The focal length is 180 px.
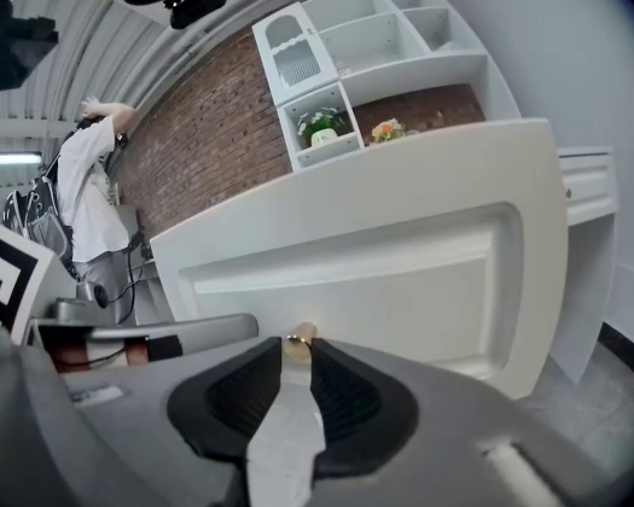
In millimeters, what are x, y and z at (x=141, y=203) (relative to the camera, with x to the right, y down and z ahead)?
(-1983, -569, 1490)

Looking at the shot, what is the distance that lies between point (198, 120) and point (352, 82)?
4.168 feet

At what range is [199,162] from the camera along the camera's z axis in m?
1.165

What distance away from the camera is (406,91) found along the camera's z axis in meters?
0.688

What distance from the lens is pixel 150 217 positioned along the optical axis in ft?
4.850

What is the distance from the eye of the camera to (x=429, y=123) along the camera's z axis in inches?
30.08

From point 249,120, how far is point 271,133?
216 millimetres

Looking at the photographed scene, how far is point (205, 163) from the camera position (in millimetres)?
1151

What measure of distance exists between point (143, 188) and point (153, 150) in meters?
0.469

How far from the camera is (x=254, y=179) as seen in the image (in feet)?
3.559

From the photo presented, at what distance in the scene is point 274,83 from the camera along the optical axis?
0.616 meters

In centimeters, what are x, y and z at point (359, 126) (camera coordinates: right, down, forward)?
(24.1, -67.8, 85.3)

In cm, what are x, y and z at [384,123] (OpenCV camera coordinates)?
(27.7, -50.3, 61.0)

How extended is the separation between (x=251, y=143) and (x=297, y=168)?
0.613 metres

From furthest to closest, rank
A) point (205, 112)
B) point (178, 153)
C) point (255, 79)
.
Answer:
point (178, 153), point (205, 112), point (255, 79)

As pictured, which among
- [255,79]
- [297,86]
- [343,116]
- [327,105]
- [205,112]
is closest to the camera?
[297,86]

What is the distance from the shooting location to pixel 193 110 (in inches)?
42.54

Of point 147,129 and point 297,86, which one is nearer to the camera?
point 297,86

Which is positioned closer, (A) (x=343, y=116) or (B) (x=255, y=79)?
(A) (x=343, y=116)

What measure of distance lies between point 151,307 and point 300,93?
1531 mm

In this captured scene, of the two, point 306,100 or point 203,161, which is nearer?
point 306,100

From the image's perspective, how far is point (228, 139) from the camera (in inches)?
41.92

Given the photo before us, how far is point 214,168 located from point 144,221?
4.259 feet
